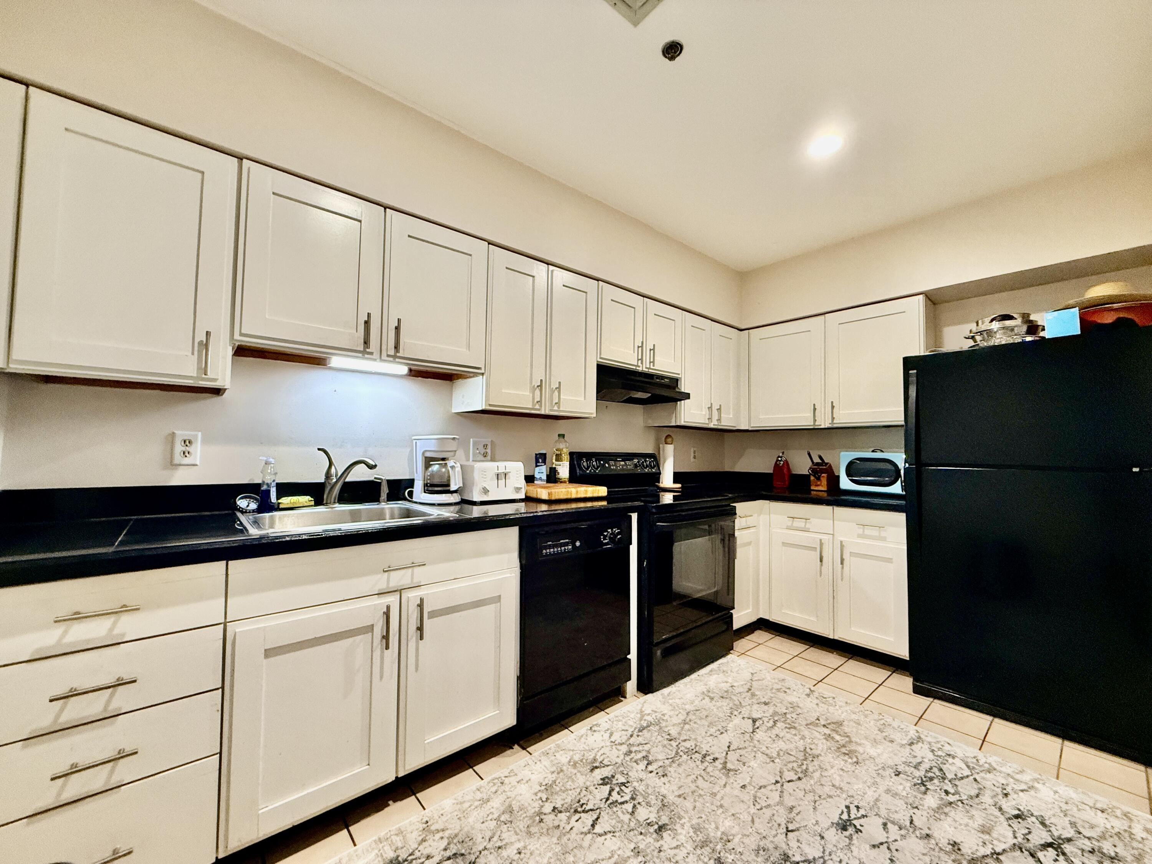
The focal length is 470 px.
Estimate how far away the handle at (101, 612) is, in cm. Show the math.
Endpoints: (52, 619), (140, 607)
Actual size ~ 19.9 cm
Size in the image = sqrt((140 - 52)**2 + (619 - 607)**2) = 89 px
Distance = focal length * actual size / size in the image = 470 * 19.9 / 89 = 105.1 cm
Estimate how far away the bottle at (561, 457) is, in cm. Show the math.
Endpoints: (560, 432), (560, 483)
Actual size ~ 28.7 cm
Size in the image = 483 - 432 = 51 px
Distance = focal length * actual size / size in the image = 470 * 28.7 / 51 = 264.5 cm
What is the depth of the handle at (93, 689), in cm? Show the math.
Endpoints: (49, 698), (136, 677)
Actual size ~ 20.0 cm
Size in the image = sqrt((136 - 49)**2 + (698 - 677)**2) = 89 px
Distance = focal length * actual size / size in the image = 470 * 20.0 / 89 = 105.6 cm
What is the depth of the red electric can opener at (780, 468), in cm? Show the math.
Endpoints: (781, 452), (777, 488)
Actual size ~ 27.0 cm
Size in the image = sqrt((781 - 777)**2 + (488 - 452)**2) = 36 px
Distance = focal length * actual size / size in the image = 470 * 27.0 / 36 = 352.5 cm
